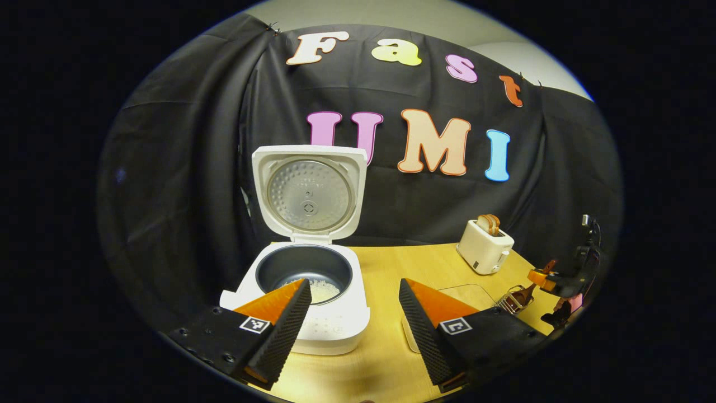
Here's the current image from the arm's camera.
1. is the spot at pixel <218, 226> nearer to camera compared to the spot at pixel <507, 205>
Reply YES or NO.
YES
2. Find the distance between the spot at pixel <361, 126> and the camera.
about 614 mm
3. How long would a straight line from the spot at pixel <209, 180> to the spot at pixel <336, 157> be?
about 511 mm
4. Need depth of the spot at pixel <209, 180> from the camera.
about 469 mm
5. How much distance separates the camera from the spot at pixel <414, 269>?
about 555 mm
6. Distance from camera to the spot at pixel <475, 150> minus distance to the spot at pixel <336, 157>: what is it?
about 316 mm
